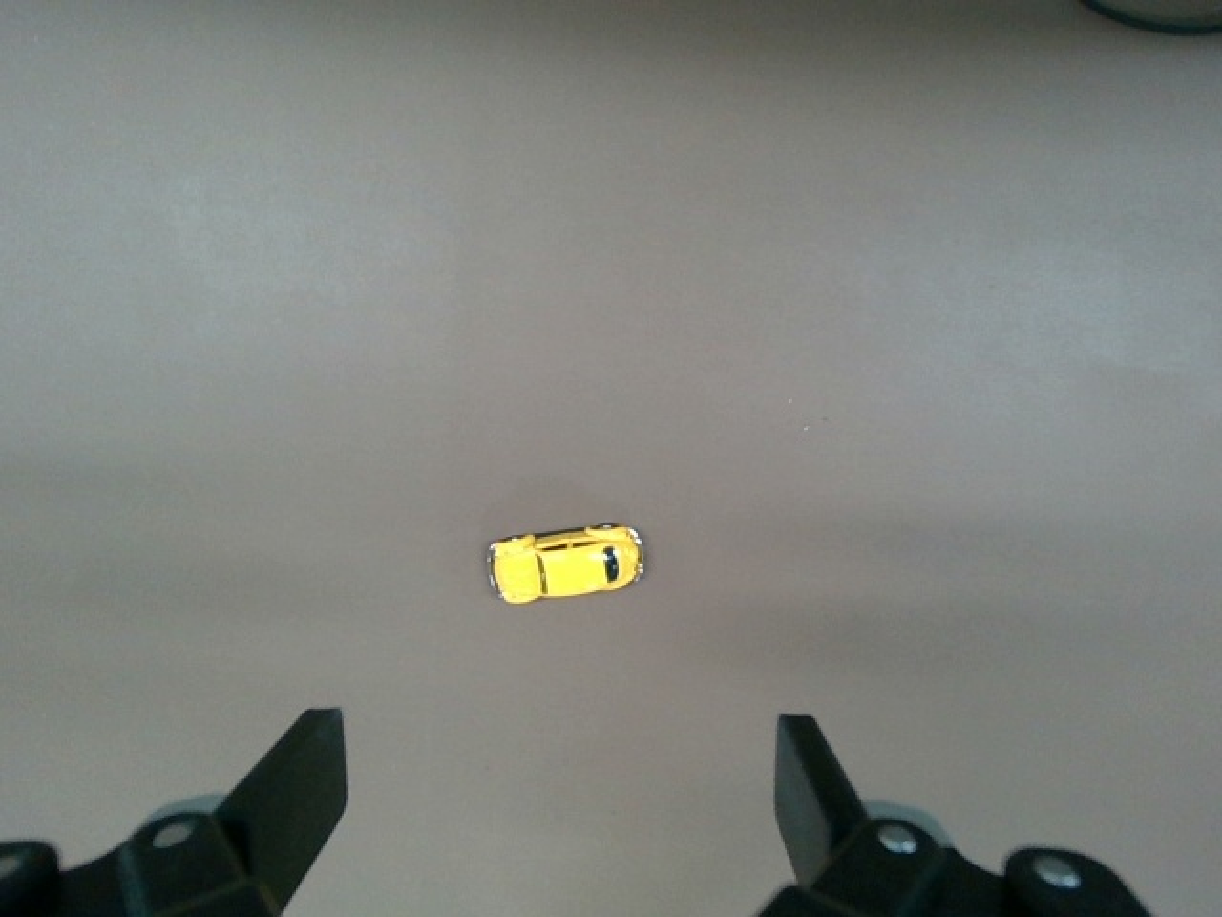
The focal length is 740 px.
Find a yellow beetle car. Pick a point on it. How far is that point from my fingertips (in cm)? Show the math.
Where the fingertips would meet: pixel (566, 730), depth ≈ 16.4 cm
Yellow beetle car: pixel (600, 558), depth ≈ 52.0 cm
Ahead = object depth - fingertip depth = 52.0 - 16.4 = 35.6 cm
Right of the fingertips ≈ 0.0 cm
Down from the fingertips ≈ 0.8 cm
Total distance = √(ahead² + right² + down²) = √(35.6² + 0.0² + 0.8²) = 35.6 cm
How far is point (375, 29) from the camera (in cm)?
49.8
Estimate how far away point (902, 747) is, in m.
0.57
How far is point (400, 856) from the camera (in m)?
0.59
